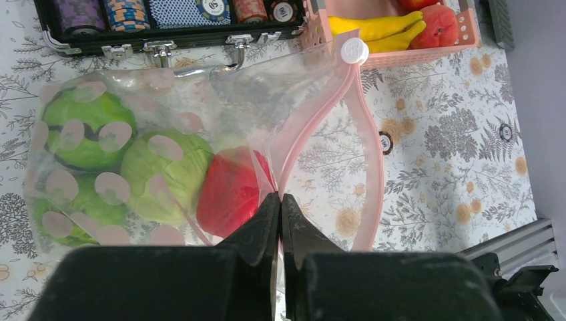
the red pepper at <229, 202> distance along gripper axis: 5.3 cm
fingertips to the green cabbage at <183, 173> along approach axis: 8.0 cm
the green cabbage at <183, 173> lateral side: Left
tool tip to the bag at <165, 147> along axis: 9.7 cm
